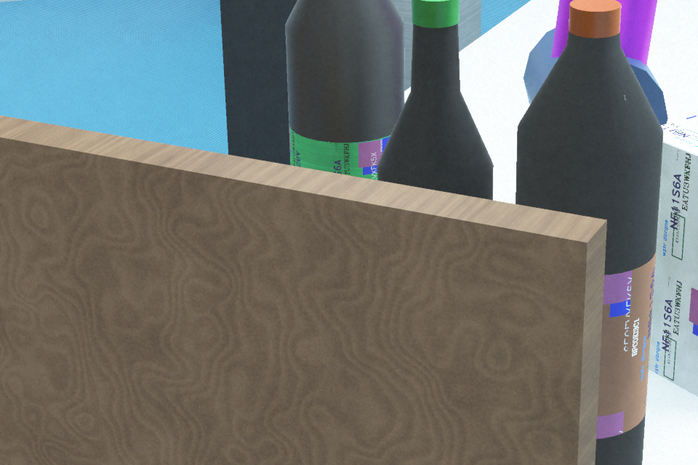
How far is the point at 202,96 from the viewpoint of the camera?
379.9 cm

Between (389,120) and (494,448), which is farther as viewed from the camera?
(389,120)

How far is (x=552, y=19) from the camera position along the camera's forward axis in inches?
78.05

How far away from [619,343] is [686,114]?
2.370ft

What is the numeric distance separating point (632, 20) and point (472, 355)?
721 millimetres

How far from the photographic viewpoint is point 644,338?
1.010 metres

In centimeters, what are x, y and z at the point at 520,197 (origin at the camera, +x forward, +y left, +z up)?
(98.4, -10.5, 2.2)

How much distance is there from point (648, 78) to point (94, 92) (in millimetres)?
2754

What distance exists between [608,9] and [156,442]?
1.402 ft

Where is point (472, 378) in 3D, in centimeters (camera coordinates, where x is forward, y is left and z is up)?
(56.2, -4.3, -5.1)

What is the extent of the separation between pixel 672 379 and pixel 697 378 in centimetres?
2.6

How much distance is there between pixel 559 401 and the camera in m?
0.549

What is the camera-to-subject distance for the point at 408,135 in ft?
3.371

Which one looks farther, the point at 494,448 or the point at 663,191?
the point at 663,191

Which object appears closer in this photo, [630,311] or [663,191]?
[630,311]

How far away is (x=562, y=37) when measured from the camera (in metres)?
1.252

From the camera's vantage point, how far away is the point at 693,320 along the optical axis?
1.125 meters

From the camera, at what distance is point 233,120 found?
264.2 cm

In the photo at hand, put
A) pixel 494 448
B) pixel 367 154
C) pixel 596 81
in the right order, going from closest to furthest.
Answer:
pixel 494 448, pixel 596 81, pixel 367 154

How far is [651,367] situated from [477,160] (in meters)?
0.246

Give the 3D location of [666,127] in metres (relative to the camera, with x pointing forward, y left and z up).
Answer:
(1.129, -0.222, 0.074)

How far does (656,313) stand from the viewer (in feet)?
3.791

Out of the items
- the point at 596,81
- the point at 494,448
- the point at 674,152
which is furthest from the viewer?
the point at 674,152
